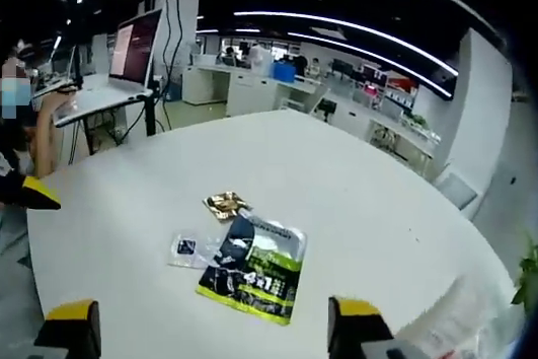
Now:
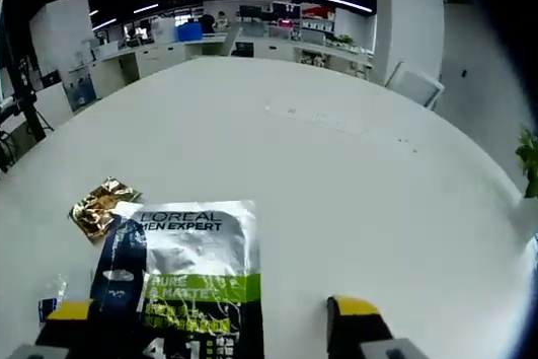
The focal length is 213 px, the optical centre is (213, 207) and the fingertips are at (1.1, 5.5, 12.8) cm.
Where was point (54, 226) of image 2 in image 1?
[185, 203]
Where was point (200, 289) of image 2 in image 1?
[275, 259]
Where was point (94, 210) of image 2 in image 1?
[223, 205]
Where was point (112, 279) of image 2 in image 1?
[234, 243]
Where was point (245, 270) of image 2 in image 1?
[296, 258]
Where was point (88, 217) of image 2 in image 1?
[219, 208]
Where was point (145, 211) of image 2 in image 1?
[255, 218]
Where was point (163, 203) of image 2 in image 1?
[264, 217]
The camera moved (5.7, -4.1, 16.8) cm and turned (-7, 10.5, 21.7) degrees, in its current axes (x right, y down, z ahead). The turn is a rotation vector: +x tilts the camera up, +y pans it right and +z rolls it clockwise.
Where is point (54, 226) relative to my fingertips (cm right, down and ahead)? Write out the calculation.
Match in image 1: (185, 203)
Lens distortion: too large to triangulate
Depth ~ 17.4 cm
Right of the camera ~ -16.4 cm
Down from the camera ~ 2.0 cm
Offset = (right, down, depth) - fingertips = (-16.4, 2.0, 17.4) - (1.1, 5.5, 12.8) = (-17.5, -3.5, 4.6) cm
If I closed now, would that point be between the fingertips? no
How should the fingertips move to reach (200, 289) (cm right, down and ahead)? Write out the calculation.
Match in image 1: (275, 259)
Lens distortion: small
Corrected for the turn = (275, 259) rotated by (7, -10.5, -21.7) degrees = (244, 213)
Shift in y = 213 - 289 = -76 px
Pixels from centre = 213 - 207 = 6 px
Depth = (focal length * move down - pixels from centre * move ahead) / shift = (213 * (-4.1) - 6 * 16.8) / (-76) = (-873.3 - 100.8) / (-76) = -974.1 / (-76) = 12.8 cm
Right of the camera ~ -0.8 cm
Down from the camera ~ 5.2 cm
Offset = (right, down, depth) - fingertips = (-0.8, 5.2, 12.8) - (1.1, 5.5, 12.8) = (-1.9, -0.3, 0.0) cm
If I closed now, would that point be between the fingertips? yes
